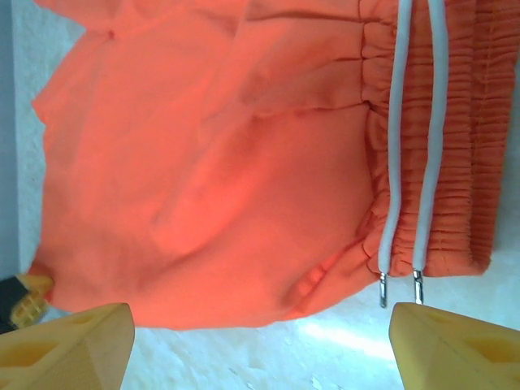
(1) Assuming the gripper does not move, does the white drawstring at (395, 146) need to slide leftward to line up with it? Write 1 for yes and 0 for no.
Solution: 1
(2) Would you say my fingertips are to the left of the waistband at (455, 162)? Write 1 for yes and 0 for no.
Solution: 1
